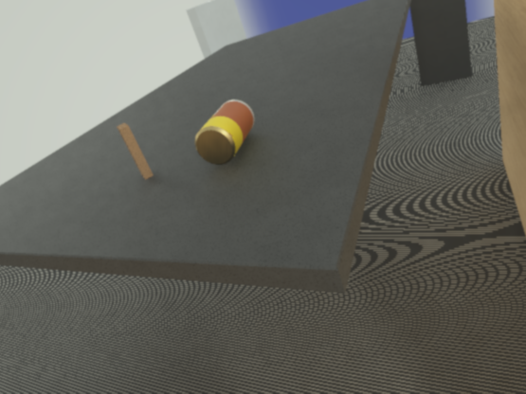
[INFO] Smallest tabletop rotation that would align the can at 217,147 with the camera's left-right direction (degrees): 76
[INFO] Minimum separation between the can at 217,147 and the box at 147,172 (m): 0.105
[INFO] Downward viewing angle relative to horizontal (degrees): 29
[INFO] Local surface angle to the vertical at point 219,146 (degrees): 0
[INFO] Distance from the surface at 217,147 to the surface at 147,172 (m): 0.151
